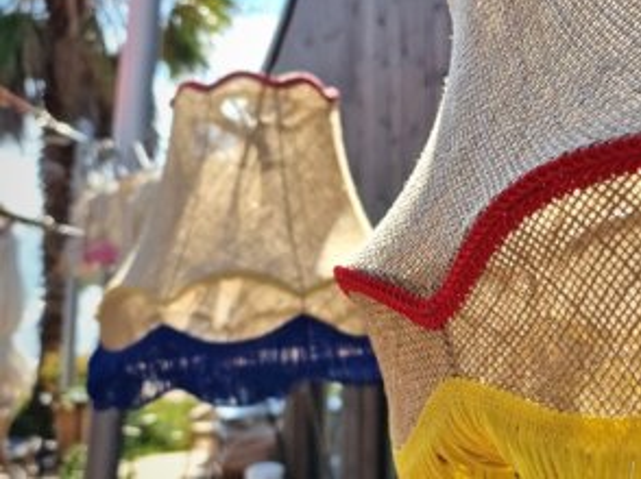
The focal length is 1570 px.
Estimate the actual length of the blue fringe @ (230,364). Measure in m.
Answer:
About 0.33 metres
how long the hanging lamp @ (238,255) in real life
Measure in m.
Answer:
About 0.39 metres
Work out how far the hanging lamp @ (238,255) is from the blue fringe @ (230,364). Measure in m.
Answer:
About 0.13 metres
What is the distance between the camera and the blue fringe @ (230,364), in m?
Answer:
About 1.83 metres
